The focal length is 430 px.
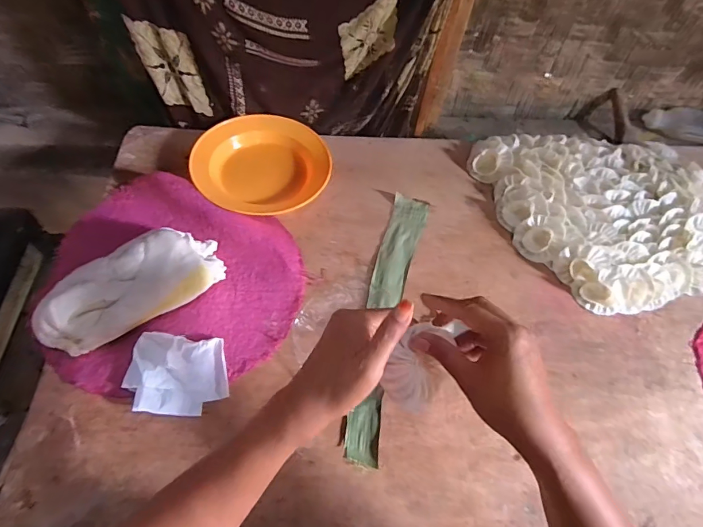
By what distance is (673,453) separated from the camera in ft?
1.770

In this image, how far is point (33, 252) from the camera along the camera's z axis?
77.6 centimetres

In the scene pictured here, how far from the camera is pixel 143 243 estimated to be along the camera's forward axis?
52.5 centimetres

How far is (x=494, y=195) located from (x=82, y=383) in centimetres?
66.5

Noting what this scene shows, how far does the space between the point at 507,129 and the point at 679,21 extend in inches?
13.86

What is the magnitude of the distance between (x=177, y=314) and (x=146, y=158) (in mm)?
317

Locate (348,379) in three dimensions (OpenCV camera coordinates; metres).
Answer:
(-0.002, 0.088, 0.324)

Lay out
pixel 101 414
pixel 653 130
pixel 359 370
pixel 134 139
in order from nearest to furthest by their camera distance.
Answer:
pixel 359 370, pixel 101 414, pixel 134 139, pixel 653 130

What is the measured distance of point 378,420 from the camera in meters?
0.532

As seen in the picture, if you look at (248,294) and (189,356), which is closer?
(189,356)

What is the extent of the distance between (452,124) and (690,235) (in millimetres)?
492

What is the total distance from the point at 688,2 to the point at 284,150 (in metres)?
0.791

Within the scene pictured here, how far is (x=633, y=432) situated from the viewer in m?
0.547

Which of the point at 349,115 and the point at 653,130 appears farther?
the point at 653,130

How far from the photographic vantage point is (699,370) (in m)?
0.606

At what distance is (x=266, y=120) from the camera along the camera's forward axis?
730mm

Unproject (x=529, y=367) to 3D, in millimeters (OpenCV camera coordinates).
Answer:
(136, 80, 327)

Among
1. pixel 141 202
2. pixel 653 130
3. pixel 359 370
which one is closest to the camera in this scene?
pixel 359 370

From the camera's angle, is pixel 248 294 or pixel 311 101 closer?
pixel 248 294

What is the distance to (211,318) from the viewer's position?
0.575 m

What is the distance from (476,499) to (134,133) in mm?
780

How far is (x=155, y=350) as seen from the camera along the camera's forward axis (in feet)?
1.695

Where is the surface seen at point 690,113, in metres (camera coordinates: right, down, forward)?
(0.756, -0.334, 0.955)
